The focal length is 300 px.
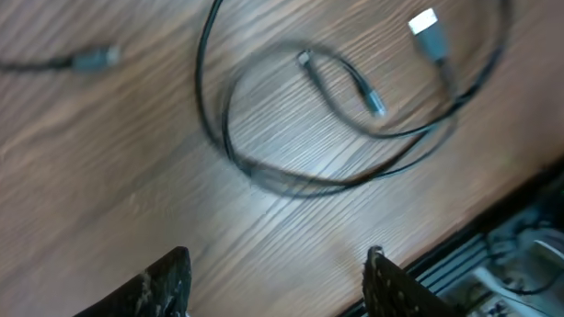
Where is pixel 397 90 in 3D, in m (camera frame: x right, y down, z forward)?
(0.103, -0.061, 0.267)

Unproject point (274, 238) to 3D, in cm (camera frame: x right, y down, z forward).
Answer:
(-0.7, 8.0, 30.0)

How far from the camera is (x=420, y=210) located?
0.339m

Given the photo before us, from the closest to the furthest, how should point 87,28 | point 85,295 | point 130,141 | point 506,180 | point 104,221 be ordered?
point 87,28 < point 130,141 < point 104,221 < point 85,295 < point 506,180

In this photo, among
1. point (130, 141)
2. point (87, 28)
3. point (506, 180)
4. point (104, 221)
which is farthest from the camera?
point (506, 180)

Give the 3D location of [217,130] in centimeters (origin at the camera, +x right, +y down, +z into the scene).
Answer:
(-5.1, -2.2, 24.0)

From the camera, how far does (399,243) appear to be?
0.353 m

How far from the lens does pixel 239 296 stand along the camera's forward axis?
321 mm

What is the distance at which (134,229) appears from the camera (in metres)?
0.256

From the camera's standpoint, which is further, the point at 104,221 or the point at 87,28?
the point at 104,221

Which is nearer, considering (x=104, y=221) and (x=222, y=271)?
(x=104, y=221)

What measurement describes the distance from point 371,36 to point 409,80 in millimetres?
57

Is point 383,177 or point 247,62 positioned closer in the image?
point 247,62

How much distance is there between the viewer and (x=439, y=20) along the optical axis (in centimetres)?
25.0

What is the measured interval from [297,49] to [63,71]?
0.532 feet

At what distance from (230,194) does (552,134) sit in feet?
1.224

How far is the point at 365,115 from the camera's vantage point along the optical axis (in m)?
0.269

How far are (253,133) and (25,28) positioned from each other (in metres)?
0.161

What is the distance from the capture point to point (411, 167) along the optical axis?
309mm

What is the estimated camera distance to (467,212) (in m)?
0.362

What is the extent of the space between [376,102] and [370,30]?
6.1 cm

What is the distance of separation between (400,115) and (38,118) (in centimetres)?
28.9

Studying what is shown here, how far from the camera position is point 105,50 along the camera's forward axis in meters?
0.198
